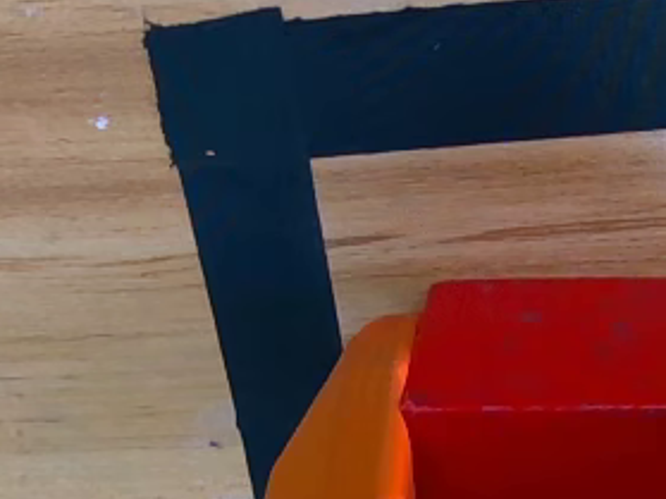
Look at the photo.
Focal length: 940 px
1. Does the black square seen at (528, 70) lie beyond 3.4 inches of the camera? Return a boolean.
True
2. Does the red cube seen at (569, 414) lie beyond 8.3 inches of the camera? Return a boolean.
False
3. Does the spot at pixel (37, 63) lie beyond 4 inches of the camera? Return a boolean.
True
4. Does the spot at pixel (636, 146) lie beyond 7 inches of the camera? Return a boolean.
False
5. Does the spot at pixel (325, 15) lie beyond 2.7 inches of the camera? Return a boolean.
True
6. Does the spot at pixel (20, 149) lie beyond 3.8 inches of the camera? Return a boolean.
True
